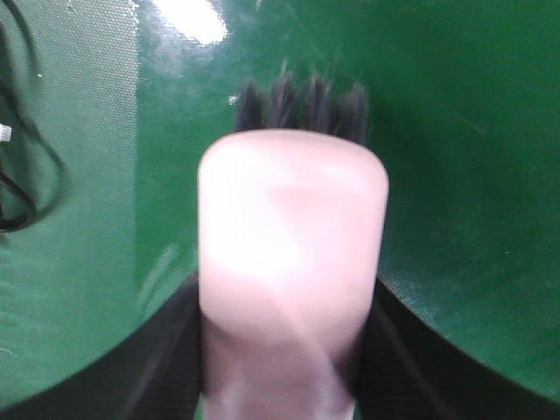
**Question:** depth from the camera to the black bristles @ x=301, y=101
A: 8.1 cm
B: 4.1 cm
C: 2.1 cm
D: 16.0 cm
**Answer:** D

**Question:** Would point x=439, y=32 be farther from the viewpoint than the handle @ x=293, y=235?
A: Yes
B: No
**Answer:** A

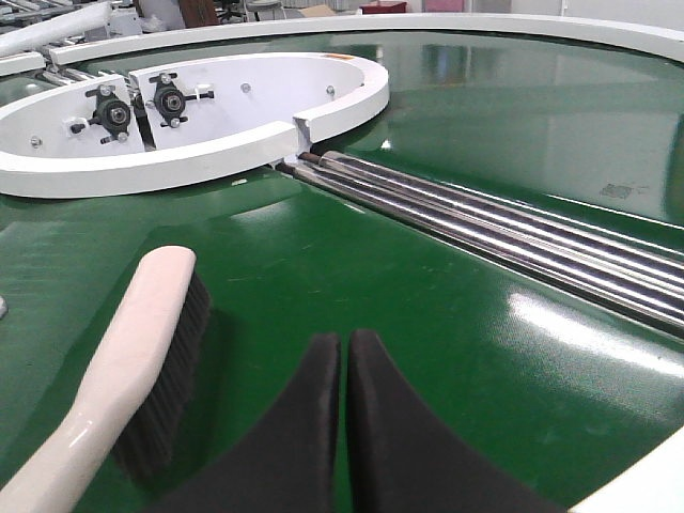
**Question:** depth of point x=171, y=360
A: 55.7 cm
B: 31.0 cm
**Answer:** B

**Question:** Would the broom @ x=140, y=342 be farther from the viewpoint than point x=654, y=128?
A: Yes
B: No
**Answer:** B

